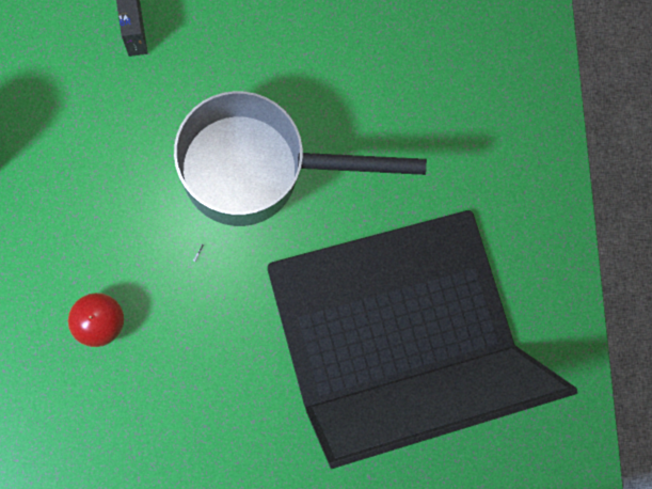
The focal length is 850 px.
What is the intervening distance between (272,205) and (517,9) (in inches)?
20.27

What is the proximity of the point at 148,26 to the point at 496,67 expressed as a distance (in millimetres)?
526

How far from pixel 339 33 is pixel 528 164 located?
0.346m

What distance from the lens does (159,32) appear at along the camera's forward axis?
1.245 metres

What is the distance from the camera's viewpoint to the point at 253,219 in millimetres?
1164

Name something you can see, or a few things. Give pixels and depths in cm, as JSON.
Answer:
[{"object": "laptop", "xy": [403, 340], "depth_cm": 118.4}, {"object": "pot", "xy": [254, 158], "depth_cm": 122.0}, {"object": "box", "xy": [130, 16], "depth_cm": 116.8}]

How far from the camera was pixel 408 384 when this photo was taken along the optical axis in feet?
3.762

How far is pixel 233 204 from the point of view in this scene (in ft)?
3.956

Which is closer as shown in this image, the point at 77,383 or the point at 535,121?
the point at 77,383

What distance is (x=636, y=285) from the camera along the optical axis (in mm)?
1931

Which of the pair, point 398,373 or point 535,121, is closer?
point 398,373

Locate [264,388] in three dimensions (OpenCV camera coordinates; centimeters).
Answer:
(-8.5, 19.7, 116.9)

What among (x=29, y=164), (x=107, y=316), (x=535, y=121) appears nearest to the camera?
(x=107, y=316)

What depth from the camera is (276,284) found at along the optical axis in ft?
3.882

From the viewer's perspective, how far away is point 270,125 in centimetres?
122.7

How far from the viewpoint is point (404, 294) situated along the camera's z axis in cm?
119.6

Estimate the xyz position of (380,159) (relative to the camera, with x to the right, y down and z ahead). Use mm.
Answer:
(72, -113, 1122)

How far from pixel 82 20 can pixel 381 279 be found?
57.7cm
